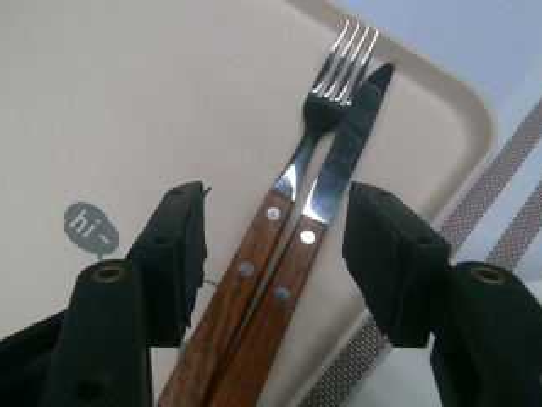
Input: Find the distance between the surface at <417, 207> and the camera. Measure in cm. Number only.
Output: 17
Input: Find the distance between the surface at <17, 350> and the camera. Measure in cm. Number only.
Output: 6
Input: Find the distance between the surface at <363, 360> and the camera. Measure in cm. Number only.
Output: 14
Input: Find the distance between the surface at <232, 340> and the camera. Measure in cm. Number only.
Output: 14
Input: Find the distance between the surface at <453, 160> and the camera. Measure in cm. Number only.
Output: 19
Input: Find the distance between the surface at <305, 304> and the camera. Measure in cm. Number only.
Output: 16
Input: need distance the surface at <536, 250> to the surface at <305, 304>
Measure in cm. Number only.
Output: 11
